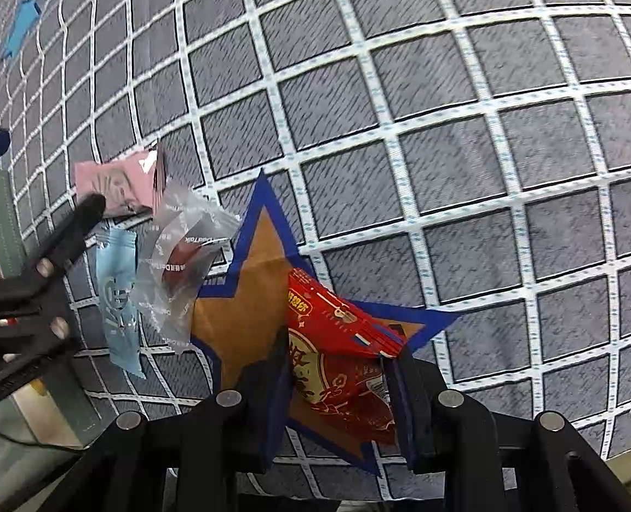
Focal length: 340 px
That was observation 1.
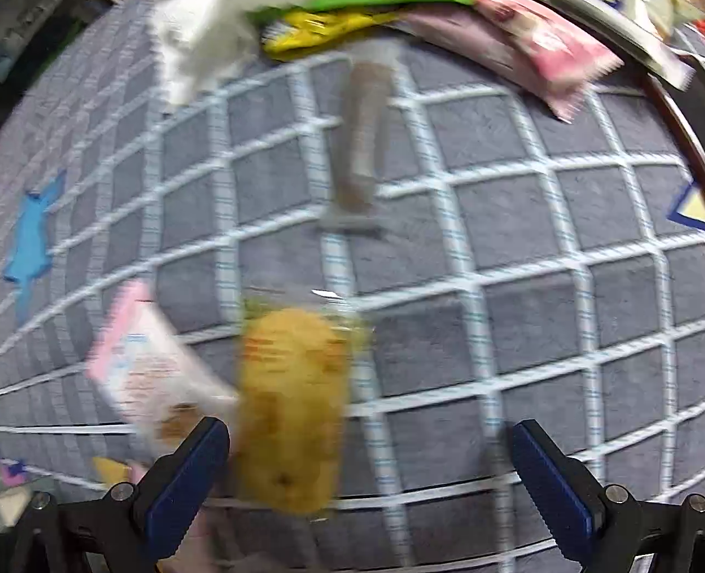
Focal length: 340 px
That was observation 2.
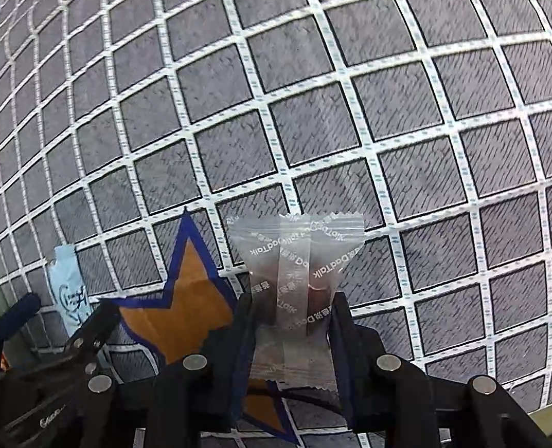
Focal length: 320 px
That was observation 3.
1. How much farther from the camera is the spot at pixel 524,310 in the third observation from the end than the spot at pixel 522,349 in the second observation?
0.036 m.
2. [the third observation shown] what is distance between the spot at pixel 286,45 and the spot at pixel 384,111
0.060 m.
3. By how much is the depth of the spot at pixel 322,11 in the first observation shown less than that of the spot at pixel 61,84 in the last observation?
0.032 m.
